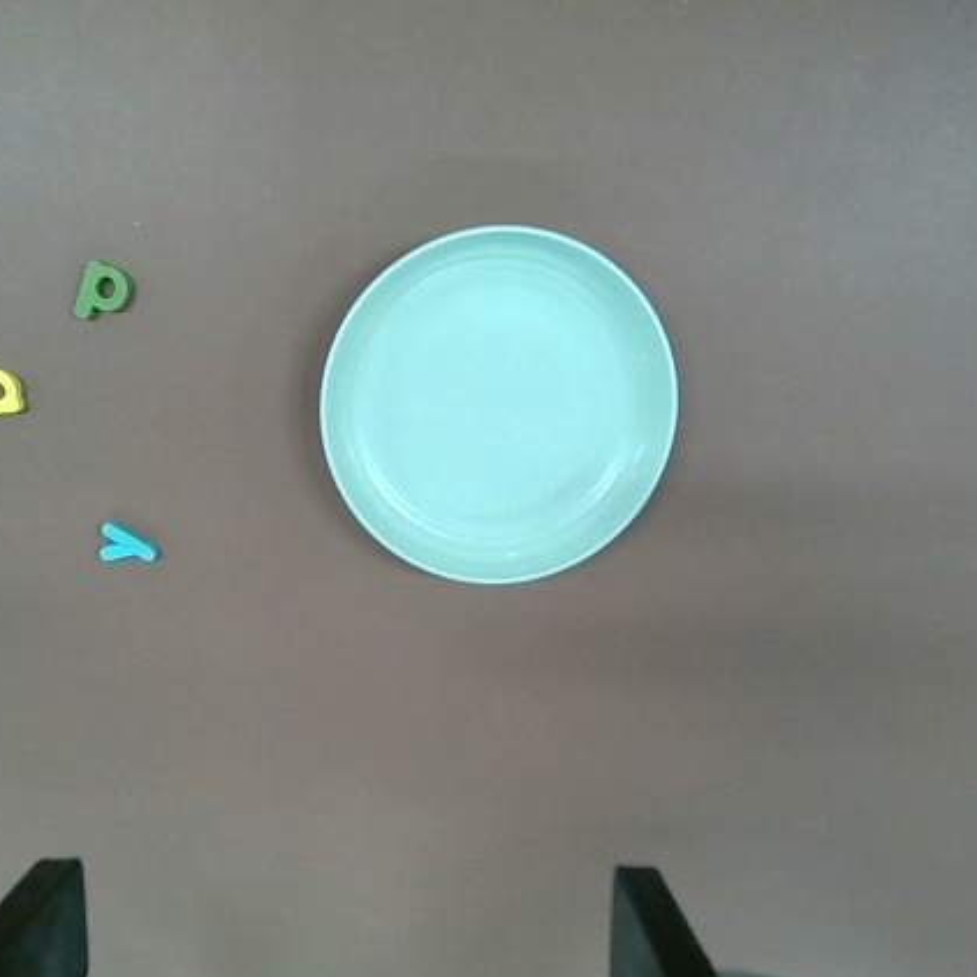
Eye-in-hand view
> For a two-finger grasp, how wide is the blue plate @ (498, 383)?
19.7 cm.
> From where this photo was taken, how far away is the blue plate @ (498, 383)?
51.2 cm.
